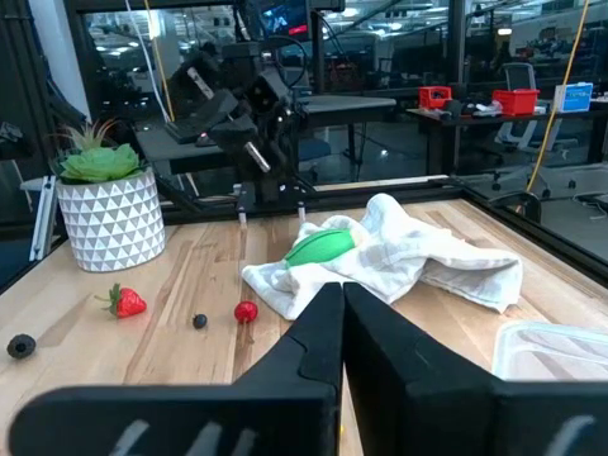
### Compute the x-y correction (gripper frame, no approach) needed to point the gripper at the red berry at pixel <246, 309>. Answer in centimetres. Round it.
Left: 7 cm and down: 18 cm.

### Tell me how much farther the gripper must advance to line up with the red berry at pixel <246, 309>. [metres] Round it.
0.28 m.

